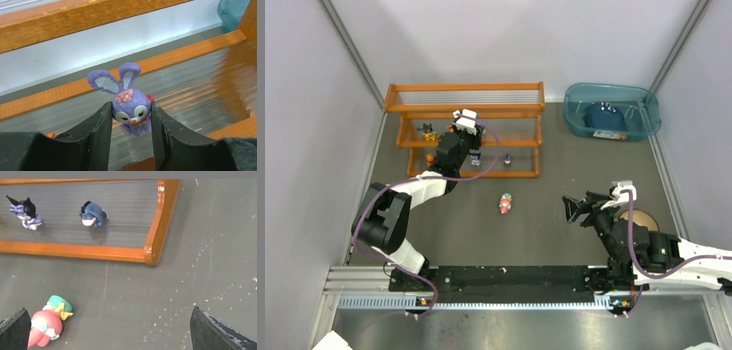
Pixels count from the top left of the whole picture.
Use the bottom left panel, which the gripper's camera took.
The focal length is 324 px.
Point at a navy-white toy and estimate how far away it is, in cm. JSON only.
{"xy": [91, 214], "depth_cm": 48.6}
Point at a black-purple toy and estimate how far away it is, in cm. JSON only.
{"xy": [27, 211], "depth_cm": 52.6}
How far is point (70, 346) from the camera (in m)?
0.43
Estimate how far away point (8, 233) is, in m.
0.58
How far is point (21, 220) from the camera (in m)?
0.59
